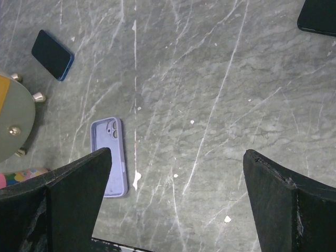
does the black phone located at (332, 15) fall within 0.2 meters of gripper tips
No
